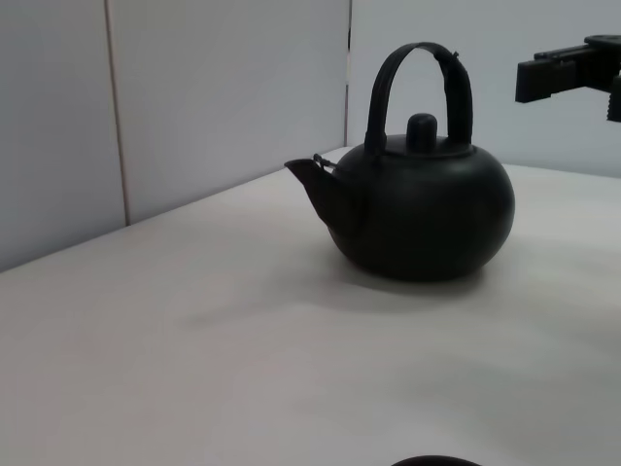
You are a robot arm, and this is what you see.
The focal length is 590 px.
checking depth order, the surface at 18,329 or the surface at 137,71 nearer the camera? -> surface at 18,329
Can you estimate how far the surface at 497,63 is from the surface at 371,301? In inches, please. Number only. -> 17.8
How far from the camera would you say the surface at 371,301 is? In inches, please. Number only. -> 15.2
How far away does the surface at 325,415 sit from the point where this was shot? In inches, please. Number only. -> 10.9
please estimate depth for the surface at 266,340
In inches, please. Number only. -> 13.4
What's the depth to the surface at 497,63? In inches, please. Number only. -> 28.2
